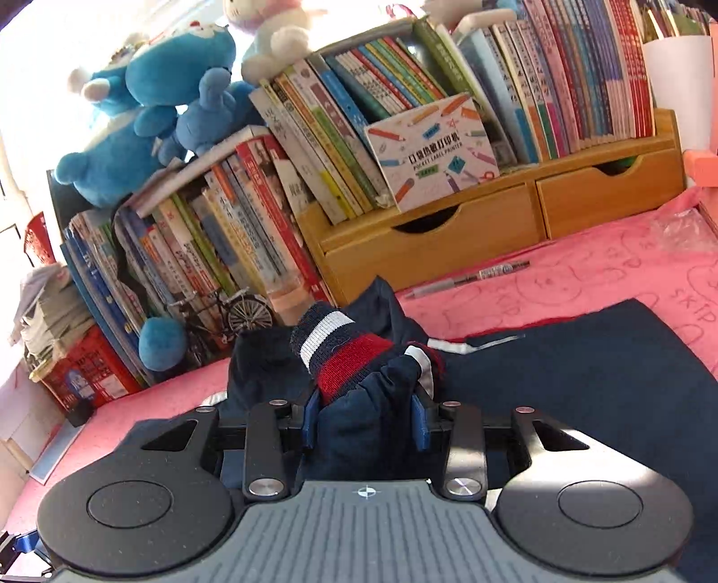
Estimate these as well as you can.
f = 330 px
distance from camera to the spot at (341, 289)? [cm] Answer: Approximately 37.9 centimetres.
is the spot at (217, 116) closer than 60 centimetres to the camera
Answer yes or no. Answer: Yes.
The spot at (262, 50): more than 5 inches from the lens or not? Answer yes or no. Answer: Yes.
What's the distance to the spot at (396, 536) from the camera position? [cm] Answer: It's 4.5 centimetres away.
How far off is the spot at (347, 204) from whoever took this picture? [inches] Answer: 15.8 inches or so.
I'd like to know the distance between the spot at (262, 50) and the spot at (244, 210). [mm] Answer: 216 millimetres or so.
